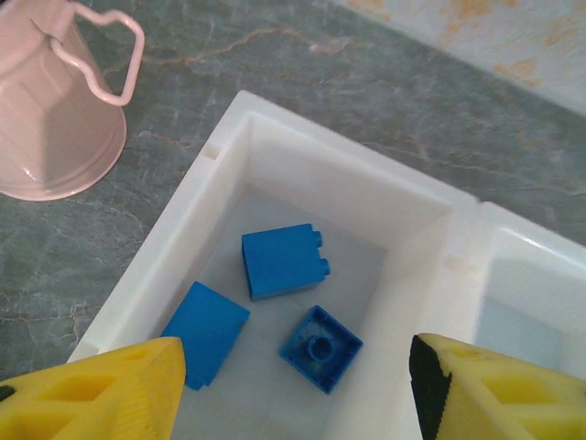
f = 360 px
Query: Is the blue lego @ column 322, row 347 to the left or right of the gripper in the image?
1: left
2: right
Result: 2: right
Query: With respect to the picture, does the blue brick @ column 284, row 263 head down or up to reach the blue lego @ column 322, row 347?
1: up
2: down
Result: 2: down
